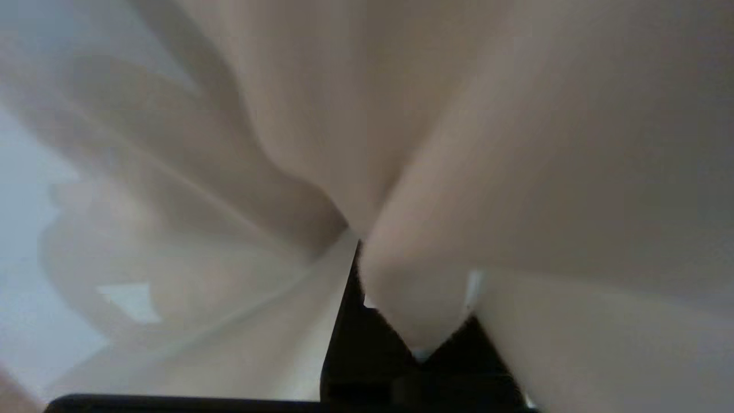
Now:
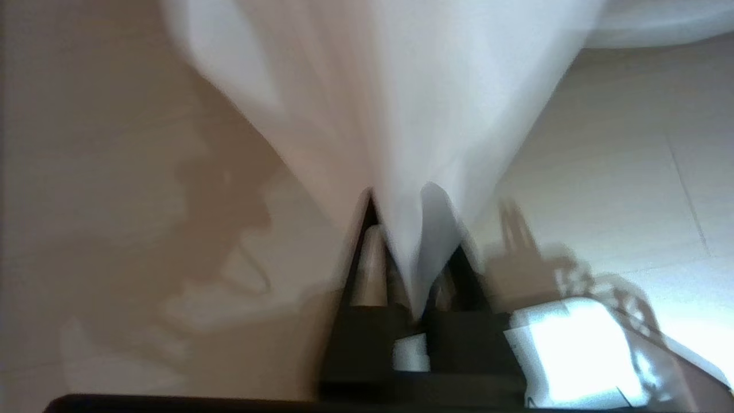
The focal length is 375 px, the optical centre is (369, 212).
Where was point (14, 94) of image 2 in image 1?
out of view
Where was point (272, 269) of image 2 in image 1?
out of view
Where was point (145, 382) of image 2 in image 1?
out of view
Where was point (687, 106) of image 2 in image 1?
out of view
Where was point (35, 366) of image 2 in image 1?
out of view
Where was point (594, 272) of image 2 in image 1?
out of view
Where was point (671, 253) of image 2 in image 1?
out of view
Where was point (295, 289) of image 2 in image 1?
out of view
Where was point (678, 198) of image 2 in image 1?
out of view
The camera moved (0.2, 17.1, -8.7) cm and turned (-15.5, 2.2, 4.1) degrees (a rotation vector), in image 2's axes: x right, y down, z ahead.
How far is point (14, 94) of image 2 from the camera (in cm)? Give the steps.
Same point in image 1: out of view, so can't triangulate
Depth ≈ 69.5 cm
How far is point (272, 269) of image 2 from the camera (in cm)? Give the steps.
Same point in image 1: out of view, so can't triangulate
Depth ≈ 63.8 cm
